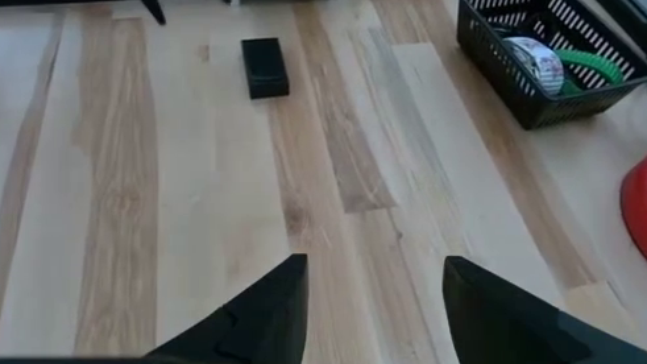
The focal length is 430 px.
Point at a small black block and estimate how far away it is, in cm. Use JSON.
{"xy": [265, 65], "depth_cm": 37.3}
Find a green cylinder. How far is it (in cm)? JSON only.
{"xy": [592, 65], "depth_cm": 36.0}
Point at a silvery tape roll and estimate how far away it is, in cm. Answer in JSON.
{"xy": [530, 63], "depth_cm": 34.4}
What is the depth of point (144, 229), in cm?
29.4
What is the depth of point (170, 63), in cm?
38.9
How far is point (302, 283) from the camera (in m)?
0.092
